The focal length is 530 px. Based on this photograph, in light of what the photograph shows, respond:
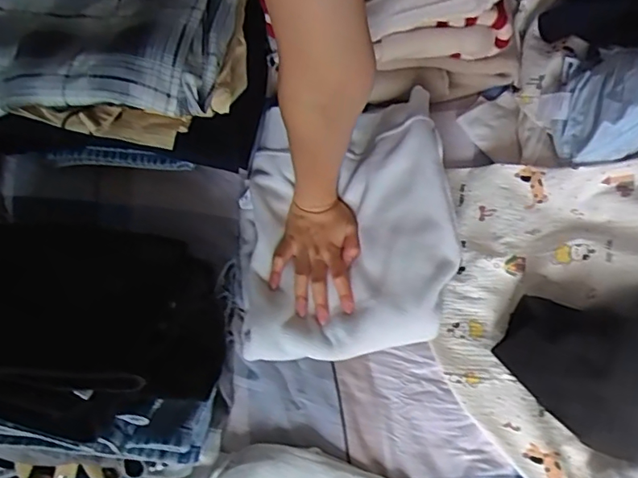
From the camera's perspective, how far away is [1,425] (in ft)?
1.57

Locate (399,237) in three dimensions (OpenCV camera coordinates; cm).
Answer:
(8.9, -0.1, 58.6)

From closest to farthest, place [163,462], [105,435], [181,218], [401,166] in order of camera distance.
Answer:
[105,435] < [163,462] < [401,166] < [181,218]

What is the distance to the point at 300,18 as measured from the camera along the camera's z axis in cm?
34.2

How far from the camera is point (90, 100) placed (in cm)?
50.3

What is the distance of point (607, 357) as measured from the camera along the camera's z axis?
0.49m

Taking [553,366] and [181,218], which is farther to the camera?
[181,218]

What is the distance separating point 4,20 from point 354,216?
43.5 centimetres

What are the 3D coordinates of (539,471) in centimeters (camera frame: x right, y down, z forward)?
(23.1, 24.4, 55.3)

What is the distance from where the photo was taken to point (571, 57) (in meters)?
0.60

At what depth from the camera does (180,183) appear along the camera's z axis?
667mm

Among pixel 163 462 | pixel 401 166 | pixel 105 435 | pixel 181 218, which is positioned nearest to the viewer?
pixel 105 435

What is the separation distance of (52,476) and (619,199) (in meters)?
0.64

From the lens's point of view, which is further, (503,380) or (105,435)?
(503,380)

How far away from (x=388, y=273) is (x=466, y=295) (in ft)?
0.32

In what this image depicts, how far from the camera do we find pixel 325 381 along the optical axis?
1.954ft

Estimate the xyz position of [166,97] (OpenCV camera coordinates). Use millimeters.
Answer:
(-143, -133, 505)

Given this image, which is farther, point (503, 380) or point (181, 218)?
point (181, 218)

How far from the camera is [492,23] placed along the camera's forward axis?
0.60 m

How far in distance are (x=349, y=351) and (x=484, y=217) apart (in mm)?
219

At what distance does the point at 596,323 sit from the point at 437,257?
16.4 cm

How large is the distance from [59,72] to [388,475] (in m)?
0.52

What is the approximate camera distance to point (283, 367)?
607mm
